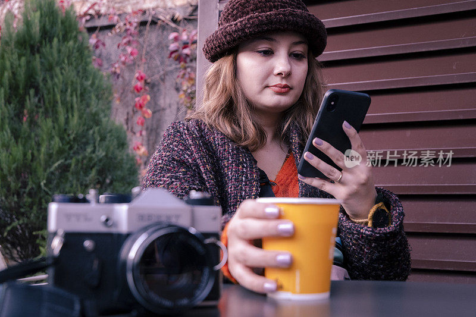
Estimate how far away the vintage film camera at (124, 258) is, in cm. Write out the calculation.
Endpoints: (47, 246), (222, 246)
Actual size: about 21.5 cm
Size in pixels = 222 - 47 = 175 px
Focal length: about 450 px
Depth = focal length * actual size / size in pixels = 450 * 21.5 / 175 = 55.3 cm
